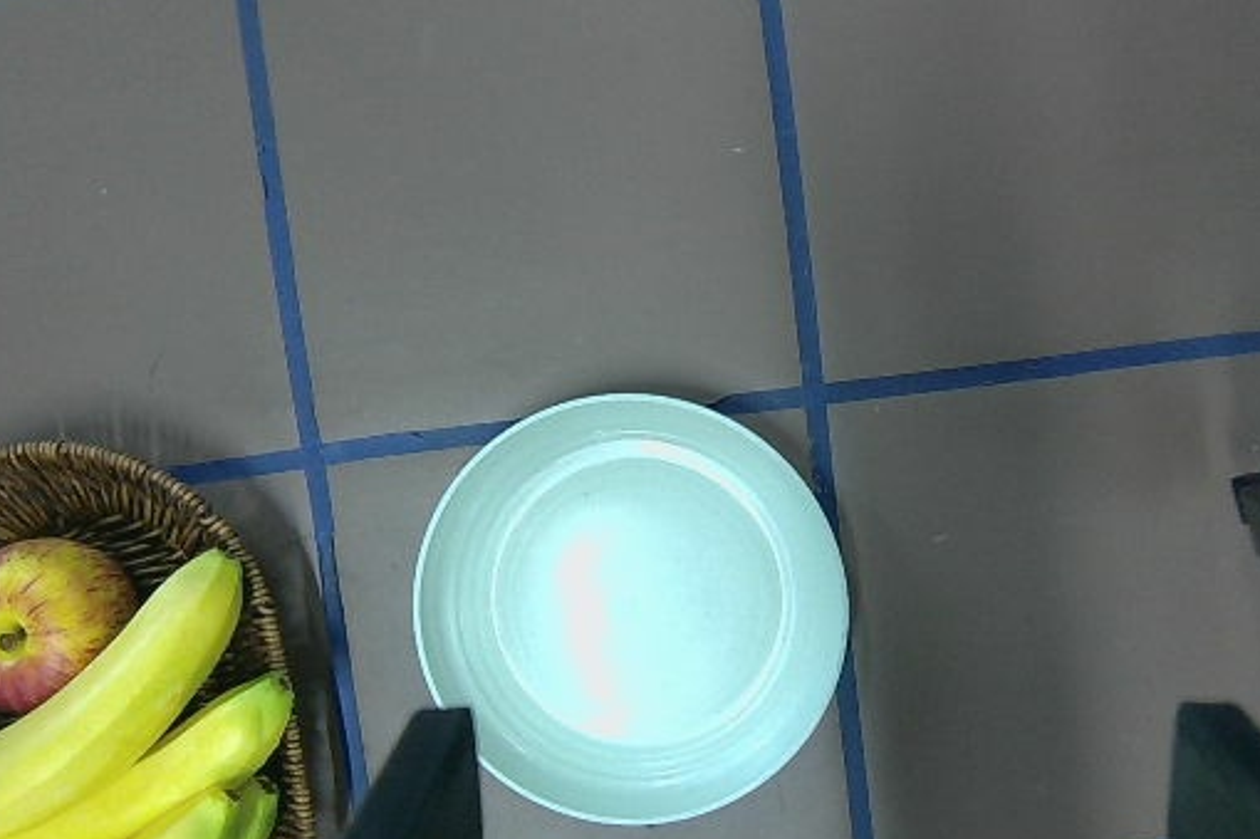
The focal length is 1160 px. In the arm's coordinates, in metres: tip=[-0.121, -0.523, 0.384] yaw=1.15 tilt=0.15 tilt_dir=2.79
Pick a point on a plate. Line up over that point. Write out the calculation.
Plate: pixel (630, 582)
Spot straight below the gripper: (795, 491)
Gap right in the picture ≈ -0.076 m
Gap up in the picture ≈ -0.043 m
Picture right, in the arm's axes = (cos(yaw), sin(yaw)) = (cos(1.15), sin(1.15)) = (0.408, 0.913)
Picture up, in the arm's axes = (-sin(yaw), cos(yaw)) = (-0.913, 0.408)
Move = gap right × picture right + gap up × picture up = -0.076 × (0.408, 0.913) + (-0.043) × (-0.913, 0.408) = (0.008, -0.087) m
New position = tip + move = (-0.121, -0.523) + (0.008, -0.087) = (-0.113, -0.610) m
Distance to move = √(0.008² + (-0.087)²) = 0.087 m
Lined up before moving (within 0.02 m)? 0.087 ≥ 0.02, so no
